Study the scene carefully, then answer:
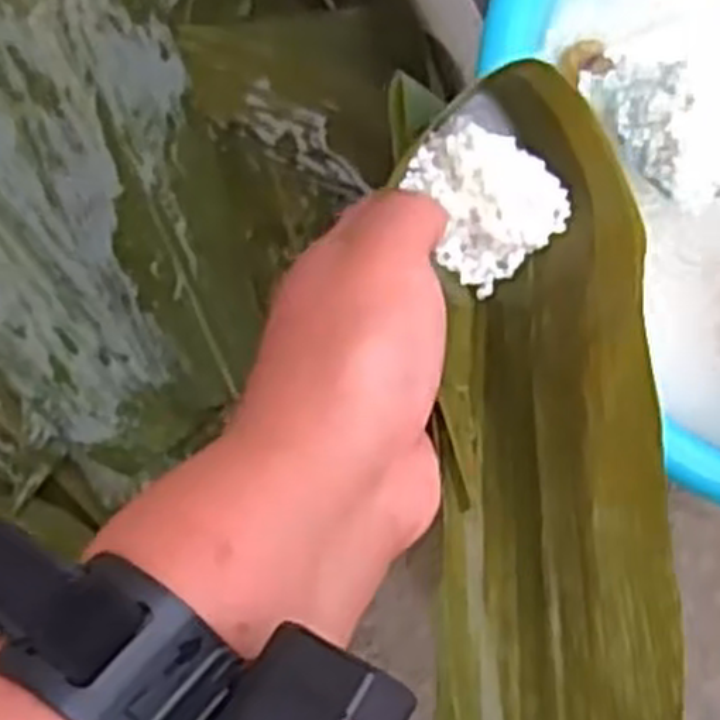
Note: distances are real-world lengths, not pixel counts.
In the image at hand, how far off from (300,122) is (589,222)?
0.333 metres

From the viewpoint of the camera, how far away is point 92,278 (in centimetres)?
65.9

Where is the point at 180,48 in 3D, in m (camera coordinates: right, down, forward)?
(-0.097, -0.173, 0.678)

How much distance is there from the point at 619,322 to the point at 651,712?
12.1 centimetres

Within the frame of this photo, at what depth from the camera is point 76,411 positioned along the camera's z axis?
661mm

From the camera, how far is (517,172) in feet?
1.238

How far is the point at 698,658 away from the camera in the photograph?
0.692 metres

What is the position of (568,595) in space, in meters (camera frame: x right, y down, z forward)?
(0.065, 0.073, 0.337)

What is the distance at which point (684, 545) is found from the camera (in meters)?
0.705

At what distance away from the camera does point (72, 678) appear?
253 mm

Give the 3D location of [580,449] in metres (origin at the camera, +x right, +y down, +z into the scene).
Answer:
(0.070, 0.029, 0.348)

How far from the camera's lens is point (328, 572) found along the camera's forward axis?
29.1cm

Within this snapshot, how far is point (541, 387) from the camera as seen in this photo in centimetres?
36.3

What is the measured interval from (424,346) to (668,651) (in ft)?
0.382

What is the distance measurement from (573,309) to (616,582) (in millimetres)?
92

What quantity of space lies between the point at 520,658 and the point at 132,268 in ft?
1.285

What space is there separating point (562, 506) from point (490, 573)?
3.2 centimetres

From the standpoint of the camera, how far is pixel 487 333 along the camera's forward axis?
38.9cm
